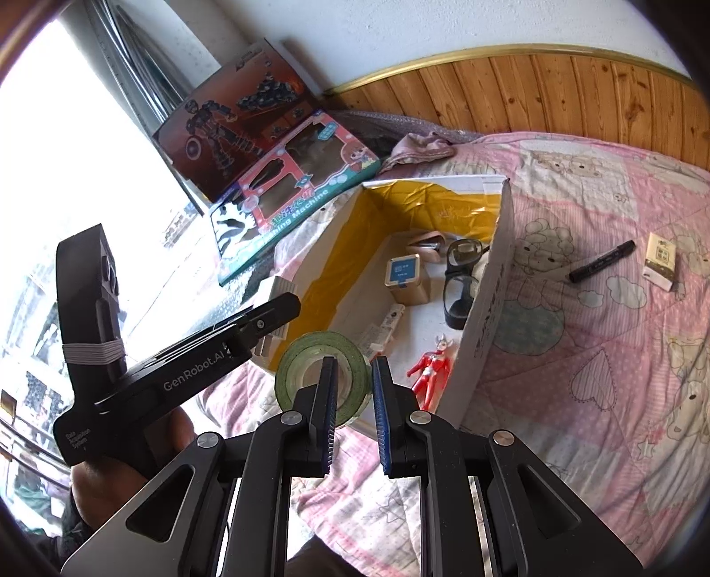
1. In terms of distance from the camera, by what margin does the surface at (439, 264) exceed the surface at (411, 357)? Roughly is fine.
Approx. 6 cm
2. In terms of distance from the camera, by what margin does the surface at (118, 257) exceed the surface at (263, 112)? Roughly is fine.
Approx. 272 cm
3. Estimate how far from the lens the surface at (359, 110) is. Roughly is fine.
Approx. 67 cm
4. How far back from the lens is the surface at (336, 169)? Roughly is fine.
Approx. 59 cm
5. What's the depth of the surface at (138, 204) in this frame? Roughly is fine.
Approx. 323 cm
